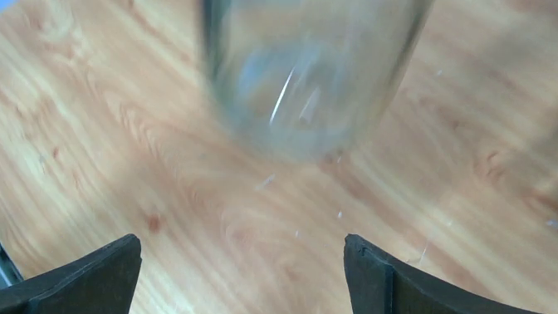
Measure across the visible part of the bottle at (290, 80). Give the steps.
Physical size ~ 18.8 cm
Endpoints: (209, 80), (400, 80)
Apparent size = 400 - 209 = 191 px
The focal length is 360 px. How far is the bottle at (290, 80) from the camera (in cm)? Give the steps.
Depth = focal length * physical size / apparent size = 360 * 18.8 / 191 = 35.4 cm
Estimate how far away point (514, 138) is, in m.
0.313
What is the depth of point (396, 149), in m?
0.320
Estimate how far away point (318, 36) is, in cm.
36.9
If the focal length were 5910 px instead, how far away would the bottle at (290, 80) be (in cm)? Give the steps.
Depth = focal length * physical size / apparent size = 5910 * 18.8 / 191 = 581.7 cm
